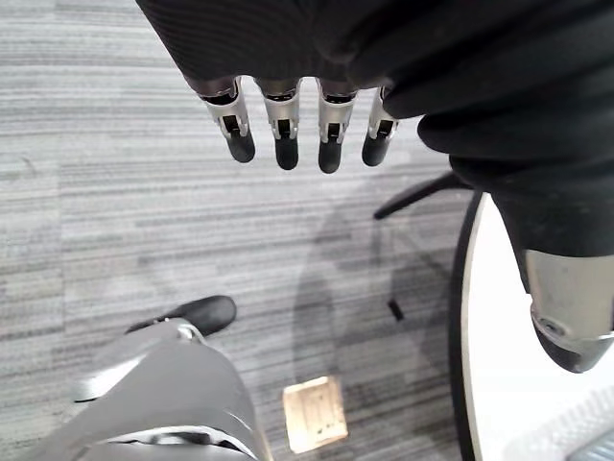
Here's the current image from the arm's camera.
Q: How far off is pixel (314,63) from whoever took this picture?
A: 7.9 centimeters or so.
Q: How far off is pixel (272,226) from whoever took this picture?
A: 59.0 centimeters or so.
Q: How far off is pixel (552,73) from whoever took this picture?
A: 4.8 centimeters or so.
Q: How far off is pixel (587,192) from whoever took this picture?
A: 6.1 centimeters or so.
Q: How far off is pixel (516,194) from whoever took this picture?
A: 6.9 centimeters or so.
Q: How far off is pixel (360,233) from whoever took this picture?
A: 63.0 centimeters or so.
